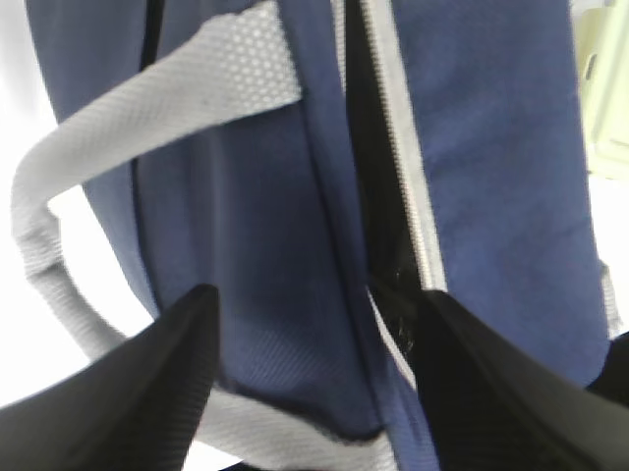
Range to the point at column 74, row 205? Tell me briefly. The camera is 287 millimeters from the point at column 74, row 205.
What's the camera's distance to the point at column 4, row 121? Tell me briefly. Depth: 266 millimeters.
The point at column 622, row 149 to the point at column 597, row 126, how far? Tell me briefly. Straight line: 36 millimeters.
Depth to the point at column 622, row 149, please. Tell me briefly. The depth is 372 millimeters.
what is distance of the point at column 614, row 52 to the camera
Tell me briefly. I'd estimate 348 millimeters.
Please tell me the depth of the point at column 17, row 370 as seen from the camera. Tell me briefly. It's roughly 290 millimeters from the lens.
